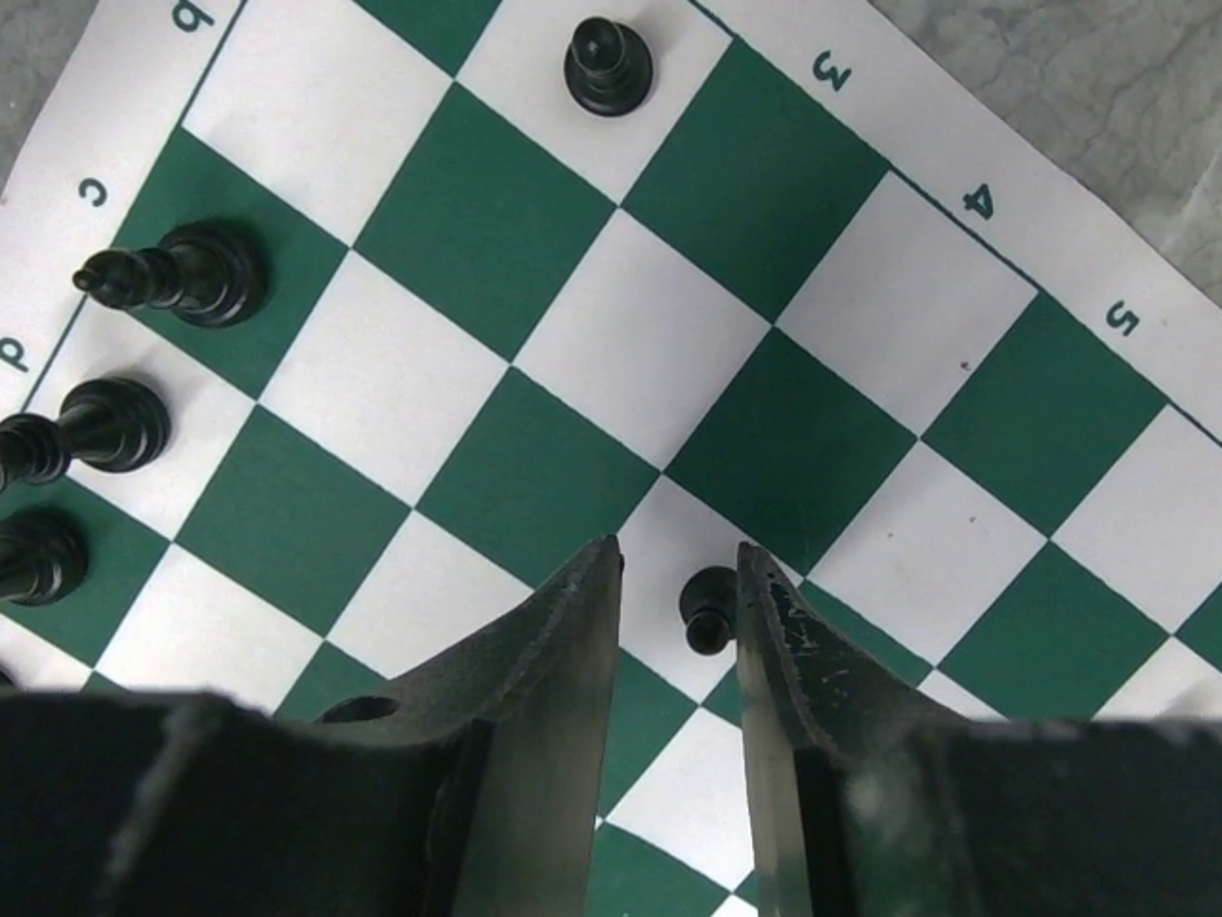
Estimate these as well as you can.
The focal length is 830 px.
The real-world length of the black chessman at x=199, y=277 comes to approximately 29 mm.
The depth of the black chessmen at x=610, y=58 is 134 mm.
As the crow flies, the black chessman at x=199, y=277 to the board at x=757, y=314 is 101 mm.
